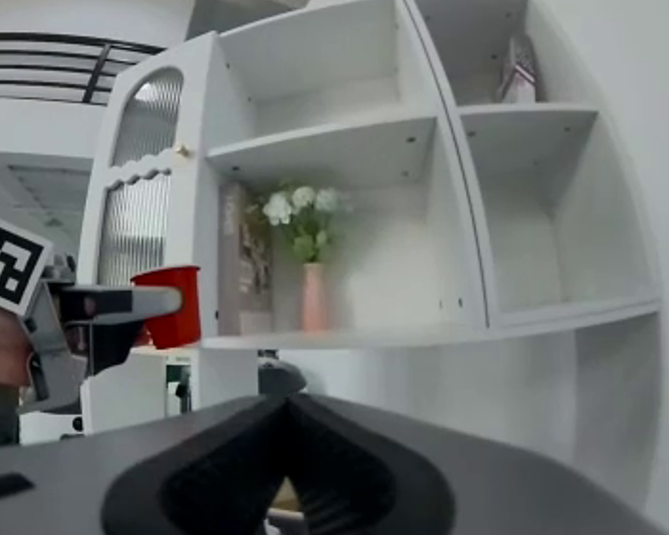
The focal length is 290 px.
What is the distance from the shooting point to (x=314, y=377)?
143.6cm

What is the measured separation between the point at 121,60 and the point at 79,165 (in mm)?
1150

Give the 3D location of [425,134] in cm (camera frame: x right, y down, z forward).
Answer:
(15.3, -21.3, 43.9)

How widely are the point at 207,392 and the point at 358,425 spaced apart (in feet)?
1.330

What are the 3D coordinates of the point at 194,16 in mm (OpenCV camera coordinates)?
(-1507, -2861, 2323)

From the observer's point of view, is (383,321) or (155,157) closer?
(155,157)

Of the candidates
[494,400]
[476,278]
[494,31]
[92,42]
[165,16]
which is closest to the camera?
[476,278]

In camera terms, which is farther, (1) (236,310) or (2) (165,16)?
(2) (165,16)

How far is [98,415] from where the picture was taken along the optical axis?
42.4cm

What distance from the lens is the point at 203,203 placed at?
0.437m

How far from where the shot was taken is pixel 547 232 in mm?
564

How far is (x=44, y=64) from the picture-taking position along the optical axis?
1.368m

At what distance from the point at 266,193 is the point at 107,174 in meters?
0.339

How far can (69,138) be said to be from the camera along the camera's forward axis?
54.88 inches

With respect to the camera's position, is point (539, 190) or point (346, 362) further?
point (346, 362)

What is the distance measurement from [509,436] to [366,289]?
55.2cm

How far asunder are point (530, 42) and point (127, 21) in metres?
3.439

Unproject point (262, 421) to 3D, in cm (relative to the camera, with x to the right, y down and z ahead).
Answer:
(-2.3, 5.4, 9.3)

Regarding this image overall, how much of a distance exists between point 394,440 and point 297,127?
2.457 ft

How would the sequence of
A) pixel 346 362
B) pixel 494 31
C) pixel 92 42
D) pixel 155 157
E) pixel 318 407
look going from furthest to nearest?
1. pixel 92 42
2. pixel 346 362
3. pixel 494 31
4. pixel 155 157
5. pixel 318 407

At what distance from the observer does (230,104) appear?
1.795 ft

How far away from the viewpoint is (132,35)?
185.2 centimetres

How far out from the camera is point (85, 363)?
0.188 m
